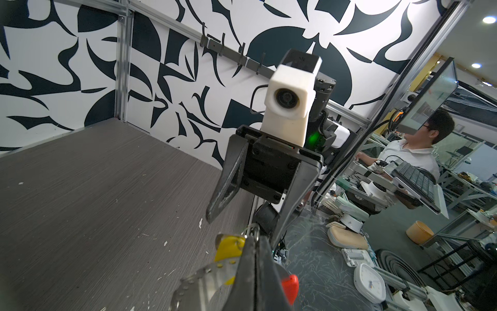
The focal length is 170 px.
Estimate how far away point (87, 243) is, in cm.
40.2
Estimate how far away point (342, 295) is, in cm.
55.1
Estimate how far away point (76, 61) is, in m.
0.587
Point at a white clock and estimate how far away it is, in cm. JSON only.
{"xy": [369, 280], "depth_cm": 59.6}
